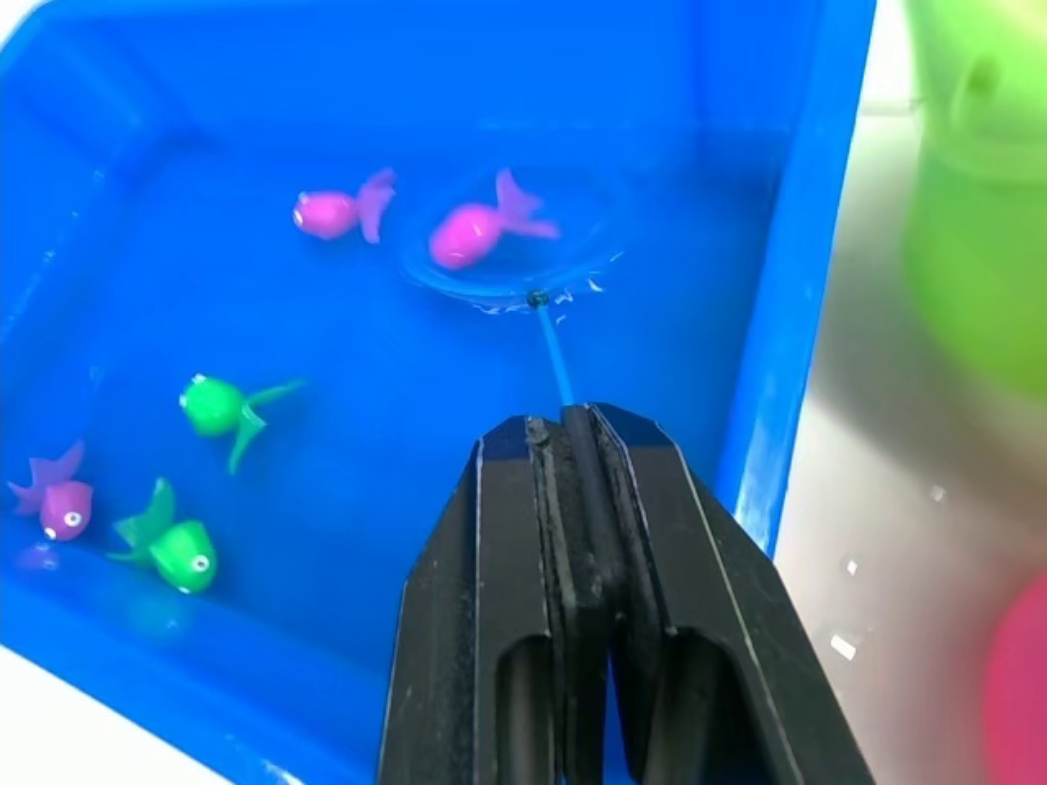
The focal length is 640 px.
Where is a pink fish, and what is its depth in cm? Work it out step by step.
Pixel: (470, 233)
Edges: (451, 269), (536, 198)
Size in pixels = sqrt((536 - 451)^2 + (269 - 198)^2) = 111 px
Physical size: about 3.4 cm
Depth = focal length * physical size / size in pixels = 640 * 3.4 / 111 = 19.6 cm
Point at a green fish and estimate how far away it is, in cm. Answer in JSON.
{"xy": [180, 548], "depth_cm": 17.5}
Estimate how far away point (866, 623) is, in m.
0.155
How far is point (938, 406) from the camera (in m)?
0.173
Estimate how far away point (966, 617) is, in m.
0.151
